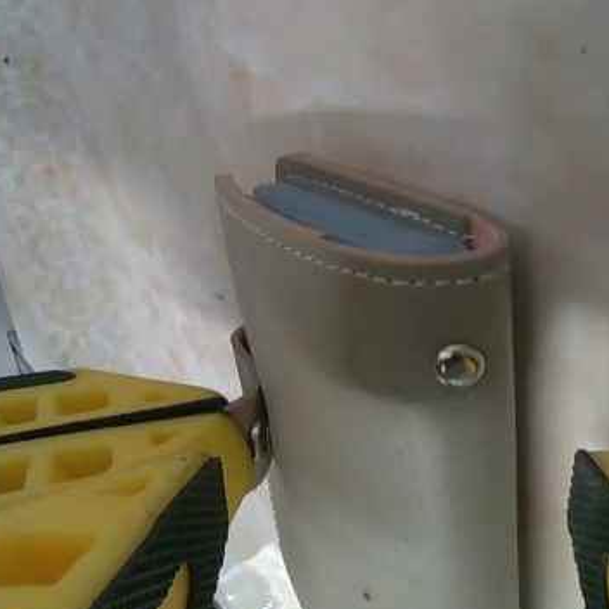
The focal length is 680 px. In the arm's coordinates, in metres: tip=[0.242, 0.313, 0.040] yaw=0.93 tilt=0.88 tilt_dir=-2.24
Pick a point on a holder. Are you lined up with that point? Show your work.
Holder: at (378, 410)
Spot straight below the gripper: (450, 452)
Gap right in the picture ~ -0.009 m
Gap up in the picture ~ 0.005 m
Picture right, in the arm's axes = (cos(yaw), sin(yaw)) = (cos(0.93), sin(0.93)) = (0.598, 0.802)
Picture up, in the arm's axes = (-sin(yaw), cos(yaw)) = (-0.802, 0.598)
Move = gap right * picture right + gap up * picture up = -0.009 * (0.598, 0.802) + 0.005 * (-0.802, 0.598) = (-0.009, -0.004) m
Goal = tip + move = (0.242, 0.313) + (-0.009, -0.004) = (0.233, 0.309) m
Distance to move = sqrt((-0.009)**2 + (-0.004)**2) = 0.010 m
Lined up (within 0.02 m)? 0.010 < 0.02, so yes
